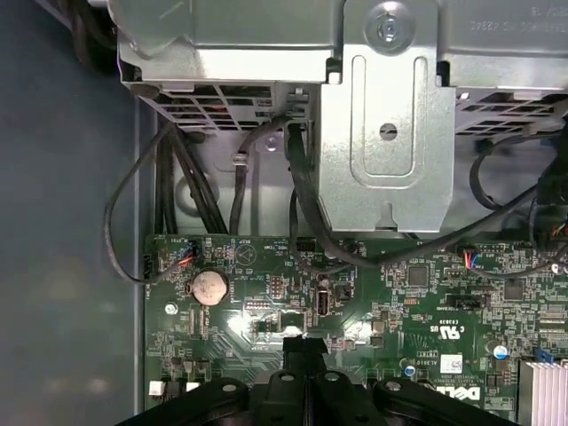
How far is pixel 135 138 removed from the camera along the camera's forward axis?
197 millimetres

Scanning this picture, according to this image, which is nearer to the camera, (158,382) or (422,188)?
(422,188)

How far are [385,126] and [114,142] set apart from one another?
131 millimetres

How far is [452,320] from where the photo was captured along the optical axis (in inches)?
8.30

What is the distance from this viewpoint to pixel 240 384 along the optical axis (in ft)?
0.349

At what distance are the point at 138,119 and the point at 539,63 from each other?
0.190 meters

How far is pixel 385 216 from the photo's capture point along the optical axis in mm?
126

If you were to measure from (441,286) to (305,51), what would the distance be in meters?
0.158

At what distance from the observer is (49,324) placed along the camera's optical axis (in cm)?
12.8

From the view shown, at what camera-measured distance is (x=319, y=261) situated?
210mm

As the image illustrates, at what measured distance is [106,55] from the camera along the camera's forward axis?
139 mm

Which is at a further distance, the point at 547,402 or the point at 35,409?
the point at 547,402

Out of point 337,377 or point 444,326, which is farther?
point 444,326

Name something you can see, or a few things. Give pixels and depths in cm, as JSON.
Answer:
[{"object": "metal drive cage", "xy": [390, 133], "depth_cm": 12.5}]

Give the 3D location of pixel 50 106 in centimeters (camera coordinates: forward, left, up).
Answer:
(12.8, 8.6, 4.1)

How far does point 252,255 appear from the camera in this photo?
210mm

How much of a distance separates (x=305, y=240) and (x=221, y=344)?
81 millimetres

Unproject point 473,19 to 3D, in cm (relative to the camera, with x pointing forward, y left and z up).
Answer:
(12.4, -6.8, 7.1)
